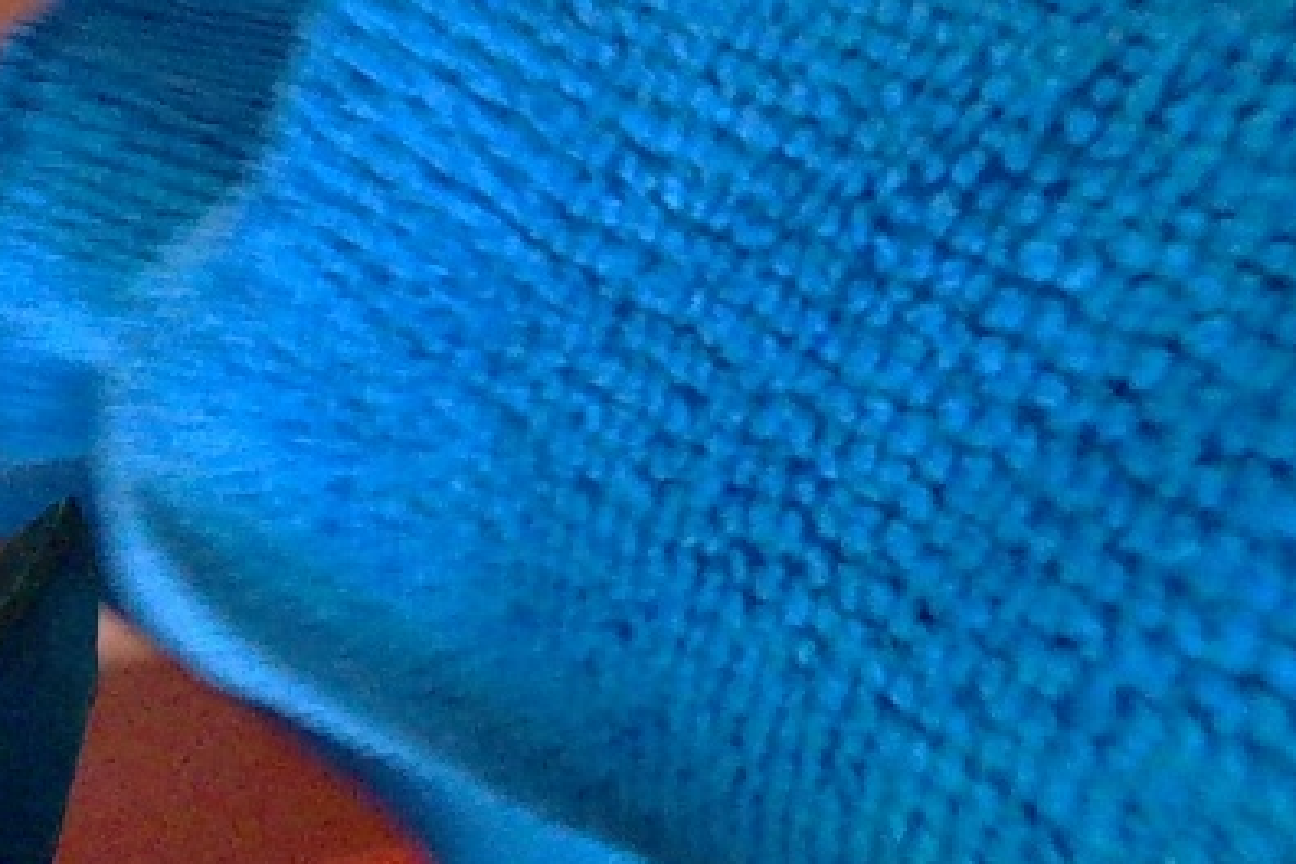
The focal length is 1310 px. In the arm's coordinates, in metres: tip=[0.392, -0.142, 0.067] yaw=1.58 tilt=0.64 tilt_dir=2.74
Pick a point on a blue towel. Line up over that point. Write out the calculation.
Blue towel: at (836, 391)
Going straight down, the gripper lands at: (609, 530)
Gap right in the image: about 0.001 m
Gap up in the image: about 0.013 m
Image right, in the arm's axes = (cos(yaw), sin(yaw)) = (cos(1.58), sin(1.58)) = (-0.009, 1.000)
Image up, in the arm's axes = (-sin(yaw), cos(yaw)) = (-1.000, -0.009)
Move = gap right * image right + gap up * image up = 0.001 * (-0.009, 1.000) + 0.013 * (-1.000, -0.009) = (-0.013, 0.001) m
Goal = tip + move = (0.392, -0.142) + (-0.013, 0.001) = (0.379, -0.141) m
Distance to move = sqrt((-0.013)^2 + 0.001^2) = 0.013 m
Lined up to begin with (within 0.02 m)? 0.013 < 0.02, so yes
